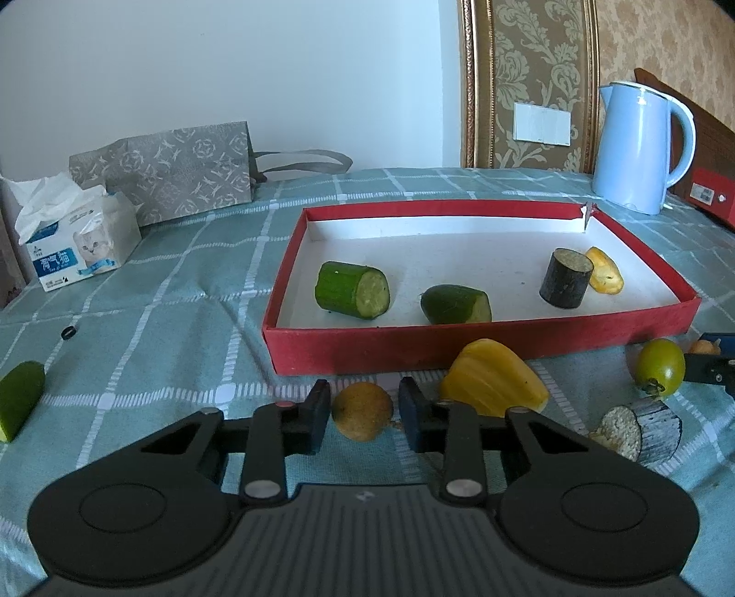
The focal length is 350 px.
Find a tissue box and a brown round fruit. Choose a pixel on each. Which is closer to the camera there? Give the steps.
Tissue box: pixel (95, 237), depth ≈ 28.9 cm
Brown round fruit: pixel (363, 407), depth ≈ 13.7 cm
Compare the depths: 13.7 < 28.9
Closer to the camera: brown round fruit
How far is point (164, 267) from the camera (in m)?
0.31
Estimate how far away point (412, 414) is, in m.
0.11
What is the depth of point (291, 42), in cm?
55.8
